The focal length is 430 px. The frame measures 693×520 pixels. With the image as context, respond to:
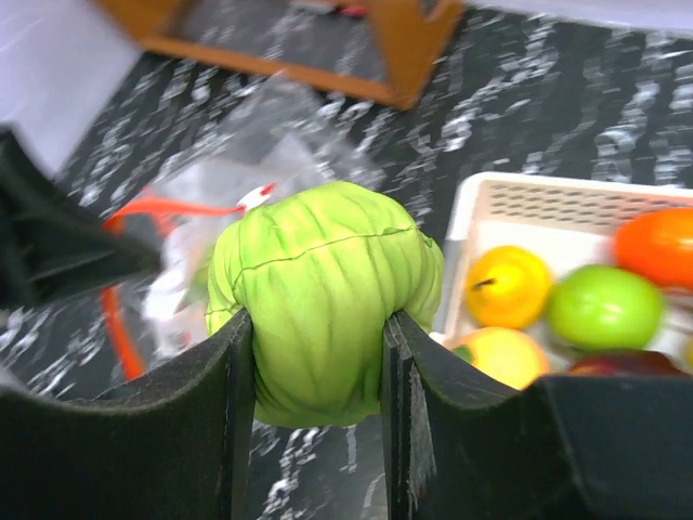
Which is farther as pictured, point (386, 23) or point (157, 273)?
point (386, 23)

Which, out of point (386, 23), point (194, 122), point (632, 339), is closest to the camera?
point (632, 339)

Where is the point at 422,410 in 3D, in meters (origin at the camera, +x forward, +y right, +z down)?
(0.085, 0.015, 0.029)

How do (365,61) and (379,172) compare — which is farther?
(365,61)

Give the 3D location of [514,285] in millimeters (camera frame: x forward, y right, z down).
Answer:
(327, 129, 17)

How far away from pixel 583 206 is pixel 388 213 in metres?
0.292

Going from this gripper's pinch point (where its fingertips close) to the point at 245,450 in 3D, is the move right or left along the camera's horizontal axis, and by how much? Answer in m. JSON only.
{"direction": "left", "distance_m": 0.020}

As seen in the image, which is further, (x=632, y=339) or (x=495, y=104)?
(x=495, y=104)

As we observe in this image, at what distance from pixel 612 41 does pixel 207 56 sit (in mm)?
523

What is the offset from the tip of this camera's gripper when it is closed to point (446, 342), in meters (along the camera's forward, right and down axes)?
(0.193, 0.088, 0.047)

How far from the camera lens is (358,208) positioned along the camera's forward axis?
13.0 cm

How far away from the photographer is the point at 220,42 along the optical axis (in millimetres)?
654

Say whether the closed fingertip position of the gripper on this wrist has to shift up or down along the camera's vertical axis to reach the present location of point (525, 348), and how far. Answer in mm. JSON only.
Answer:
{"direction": "down", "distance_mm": 46}

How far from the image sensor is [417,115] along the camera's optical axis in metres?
0.503

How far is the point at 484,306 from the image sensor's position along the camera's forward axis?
13.76 inches

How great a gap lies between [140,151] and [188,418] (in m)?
0.658

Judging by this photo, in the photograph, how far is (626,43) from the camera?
45.1cm

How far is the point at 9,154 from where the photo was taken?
223mm

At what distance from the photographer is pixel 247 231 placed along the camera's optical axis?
12.8 centimetres

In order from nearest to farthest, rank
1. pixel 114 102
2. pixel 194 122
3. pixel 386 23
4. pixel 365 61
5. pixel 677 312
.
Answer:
pixel 677 312 → pixel 386 23 → pixel 365 61 → pixel 194 122 → pixel 114 102

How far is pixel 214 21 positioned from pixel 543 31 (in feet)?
1.611

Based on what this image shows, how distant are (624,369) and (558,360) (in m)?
0.101

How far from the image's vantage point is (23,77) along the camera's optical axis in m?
0.614

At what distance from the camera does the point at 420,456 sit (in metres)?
0.088

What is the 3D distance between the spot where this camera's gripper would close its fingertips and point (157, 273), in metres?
0.199

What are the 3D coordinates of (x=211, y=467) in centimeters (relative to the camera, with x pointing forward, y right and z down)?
(8.3, -2.7, 4.0)

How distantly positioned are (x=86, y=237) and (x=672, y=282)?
40.8cm
